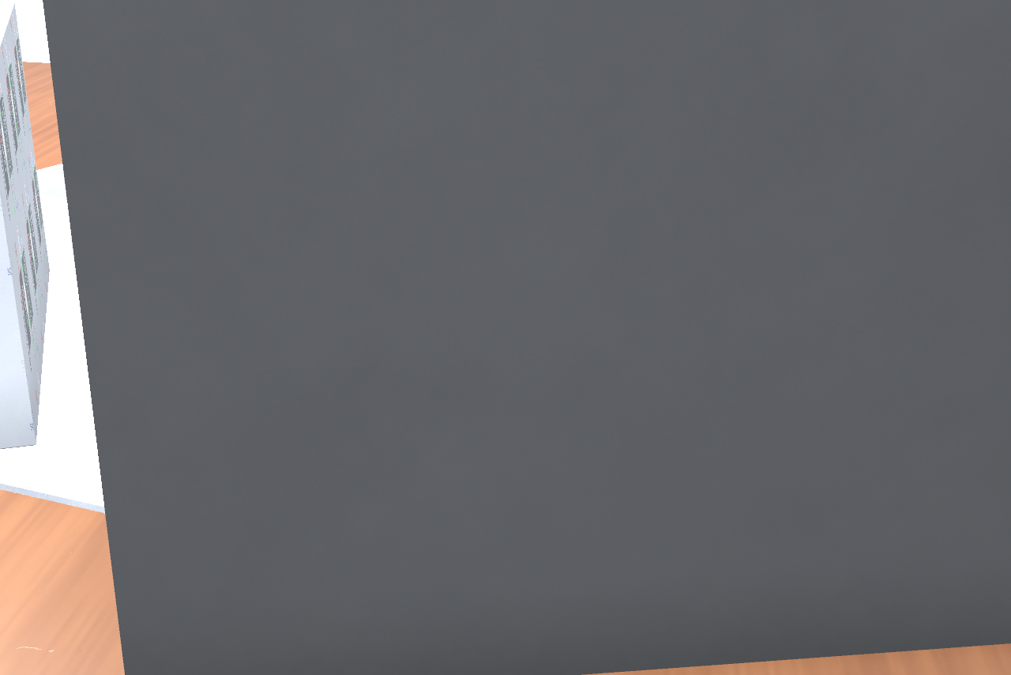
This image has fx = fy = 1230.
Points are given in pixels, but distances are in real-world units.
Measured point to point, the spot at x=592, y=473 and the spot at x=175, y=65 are 6.5 inches apart.
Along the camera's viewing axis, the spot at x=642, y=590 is 15.3 inches out.
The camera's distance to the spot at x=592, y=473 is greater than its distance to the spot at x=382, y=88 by 2.2 inches.
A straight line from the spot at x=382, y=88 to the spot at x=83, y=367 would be 13.6 inches long.
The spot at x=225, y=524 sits 14.1 inches from the camera.
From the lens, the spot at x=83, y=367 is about 23.6 inches away.
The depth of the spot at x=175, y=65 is 12.0 inches.
